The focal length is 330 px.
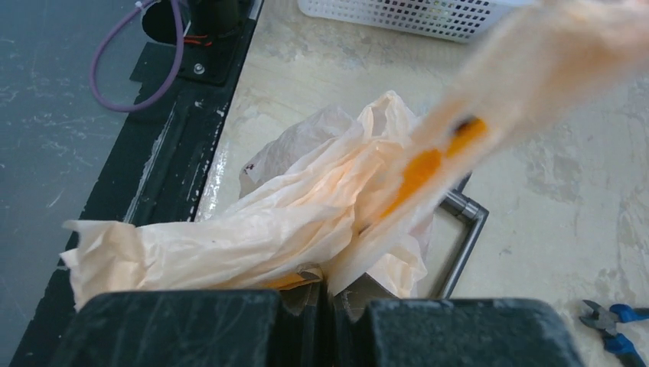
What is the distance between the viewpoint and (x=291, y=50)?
0.478 meters

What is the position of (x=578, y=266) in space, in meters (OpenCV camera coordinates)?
(0.305, 0.096, 0.403)

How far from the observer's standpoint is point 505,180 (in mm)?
437

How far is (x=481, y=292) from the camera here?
0.377 meters

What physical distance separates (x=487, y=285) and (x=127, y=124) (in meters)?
0.466

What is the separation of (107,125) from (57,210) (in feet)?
0.365

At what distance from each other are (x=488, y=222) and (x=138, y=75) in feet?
1.580

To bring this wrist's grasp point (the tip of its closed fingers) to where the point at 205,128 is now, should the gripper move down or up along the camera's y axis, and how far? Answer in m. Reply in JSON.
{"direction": "up", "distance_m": 0.101}

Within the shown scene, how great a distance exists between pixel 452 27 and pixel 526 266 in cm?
34.7

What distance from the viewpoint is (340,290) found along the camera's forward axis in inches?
3.31

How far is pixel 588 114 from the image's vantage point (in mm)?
499

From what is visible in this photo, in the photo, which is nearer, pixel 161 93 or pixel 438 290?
pixel 438 290

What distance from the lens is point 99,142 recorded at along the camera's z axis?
15.06 inches

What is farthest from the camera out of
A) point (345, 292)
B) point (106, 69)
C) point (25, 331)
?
point (106, 69)

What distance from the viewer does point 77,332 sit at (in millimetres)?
32

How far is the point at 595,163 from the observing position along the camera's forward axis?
46.6 centimetres

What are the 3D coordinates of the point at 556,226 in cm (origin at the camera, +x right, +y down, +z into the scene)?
(28.8, 4.9, 42.0)

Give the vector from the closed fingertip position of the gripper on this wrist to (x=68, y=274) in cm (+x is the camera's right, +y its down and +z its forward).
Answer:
(-25.9, 6.0, 17.8)

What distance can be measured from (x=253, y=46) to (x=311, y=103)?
0.409 ft

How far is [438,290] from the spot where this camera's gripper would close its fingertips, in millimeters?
259

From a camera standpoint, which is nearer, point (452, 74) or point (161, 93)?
point (161, 93)

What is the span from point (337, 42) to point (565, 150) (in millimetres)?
365

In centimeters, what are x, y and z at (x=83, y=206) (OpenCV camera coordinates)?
(-26.6, 1.9, 35.3)

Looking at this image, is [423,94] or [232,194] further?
[423,94]

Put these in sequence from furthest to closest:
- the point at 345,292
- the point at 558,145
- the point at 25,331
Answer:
the point at 558,145
the point at 25,331
the point at 345,292

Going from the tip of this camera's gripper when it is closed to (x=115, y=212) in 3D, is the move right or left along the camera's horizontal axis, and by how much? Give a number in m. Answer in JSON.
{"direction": "left", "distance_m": 0.230}

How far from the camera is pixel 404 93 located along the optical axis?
18.55 inches
